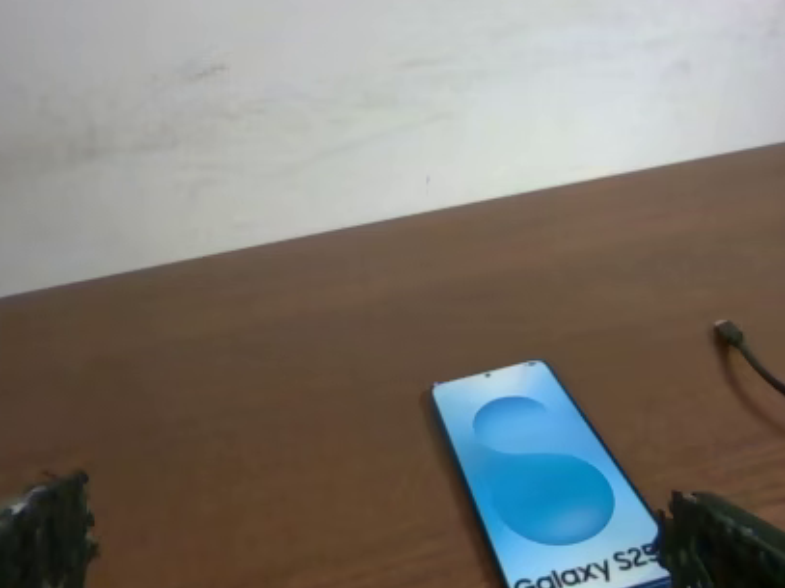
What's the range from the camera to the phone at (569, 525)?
~28.4 cm
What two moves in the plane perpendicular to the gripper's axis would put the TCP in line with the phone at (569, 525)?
Right by 8.3 cm; down by 14.6 cm
